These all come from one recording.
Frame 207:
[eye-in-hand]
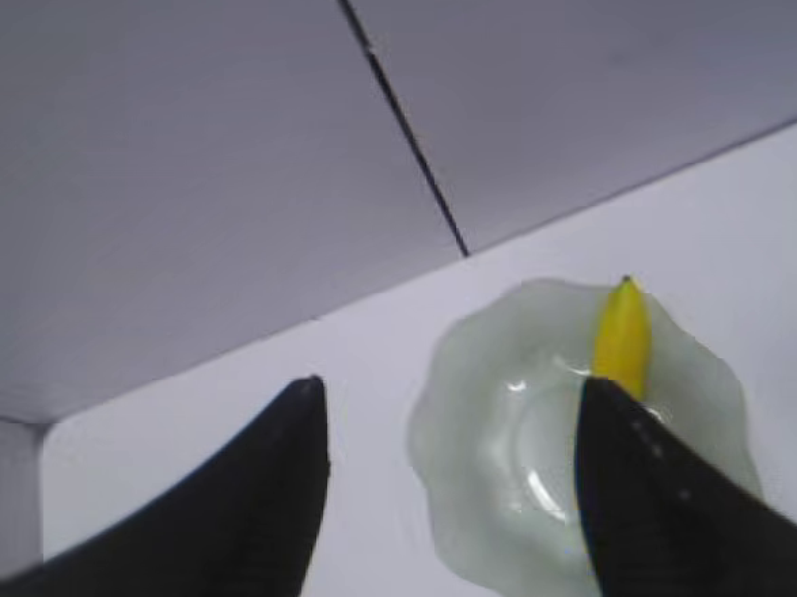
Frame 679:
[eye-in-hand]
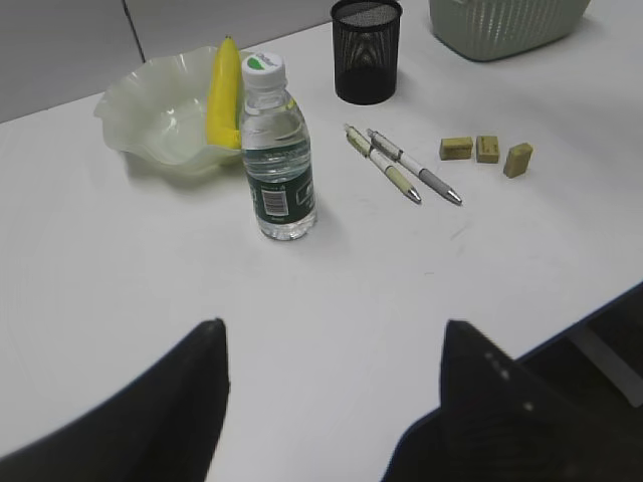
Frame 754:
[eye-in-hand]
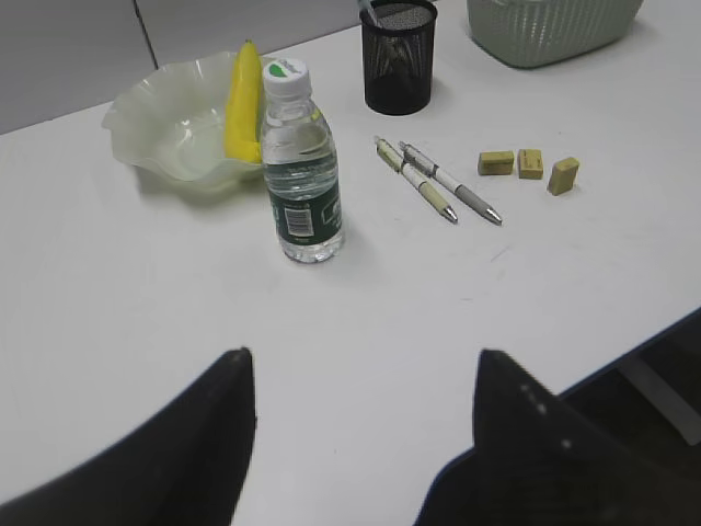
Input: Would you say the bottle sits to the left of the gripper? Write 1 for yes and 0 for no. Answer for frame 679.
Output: 1
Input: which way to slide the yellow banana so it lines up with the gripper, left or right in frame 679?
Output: Right.
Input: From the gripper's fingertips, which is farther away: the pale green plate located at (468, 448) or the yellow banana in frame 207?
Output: The pale green plate.
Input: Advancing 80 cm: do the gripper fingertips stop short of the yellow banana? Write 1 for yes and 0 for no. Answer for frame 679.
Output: 0
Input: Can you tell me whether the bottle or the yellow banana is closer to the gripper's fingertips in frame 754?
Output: The bottle.
